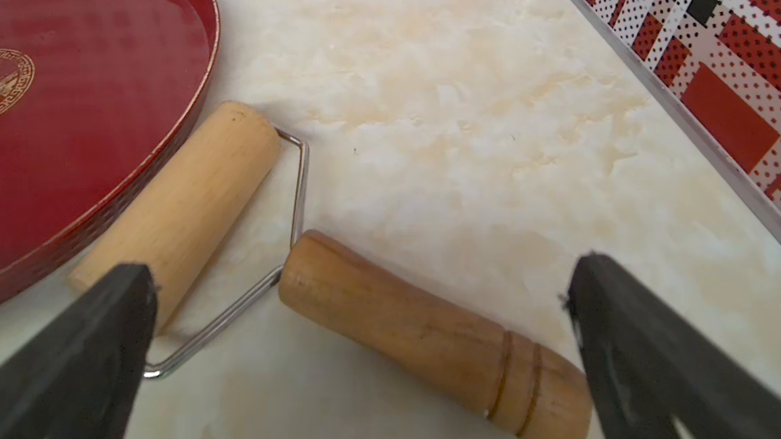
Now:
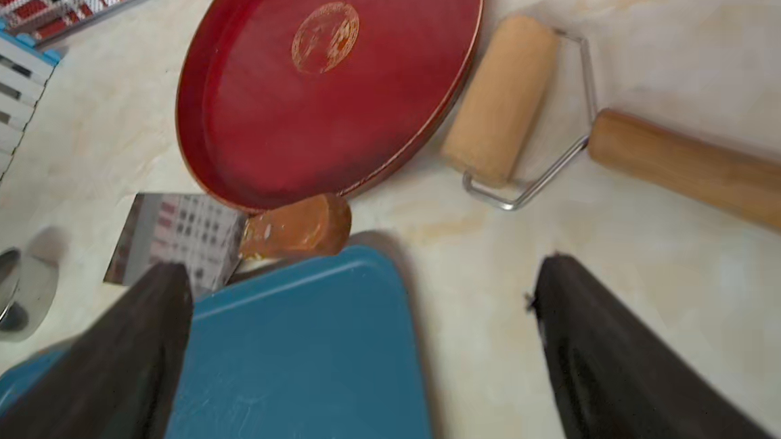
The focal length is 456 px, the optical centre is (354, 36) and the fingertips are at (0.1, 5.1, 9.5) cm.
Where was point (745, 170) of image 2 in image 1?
[442, 320]
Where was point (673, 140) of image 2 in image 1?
[376, 277]
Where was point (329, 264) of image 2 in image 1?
out of view
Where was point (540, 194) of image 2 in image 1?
[200, 352]
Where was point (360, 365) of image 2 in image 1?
out of view
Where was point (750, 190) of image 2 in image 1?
[444, 345]
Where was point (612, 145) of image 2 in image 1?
[306, 279]
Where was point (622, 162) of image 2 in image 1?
[315, 304]
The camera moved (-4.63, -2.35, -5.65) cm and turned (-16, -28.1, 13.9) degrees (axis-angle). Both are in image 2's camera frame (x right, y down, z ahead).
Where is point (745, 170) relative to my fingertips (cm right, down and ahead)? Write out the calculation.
Match in image 1: (442, 320)
Lens distortion: small, but non-square pixels can throw off triangulation
Depth by eye ≈ 19.9 cm
Right of the camera ≈ 17.1 cm
Down from the camera ≈ 5.5 cm
Offset = (right, down, depth) - fingertips = (17.1, 5.5, 19.9) - (0.1, 5.1, 9.5) = (17.0, 0.4, 10.4) cm
Is that point where the fingertips would close? no
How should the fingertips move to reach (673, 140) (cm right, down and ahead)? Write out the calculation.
Match in image 1: (376, 277)
Lens distortion: small, but non-square pixels can throw off triangulation
Depth by eye ≈ 21.9 cm
Right of the camera ≈ 15.4 cm
Down from the camera ≈ 4.7 cm
Offset = (right, down, depth) - fingertips = (15.4, 4.7, 21.9) - (0.1, 5.1, 9.5) = (15.3, -0.4, 12.4) cm
Is that point where the fingertips would close? no
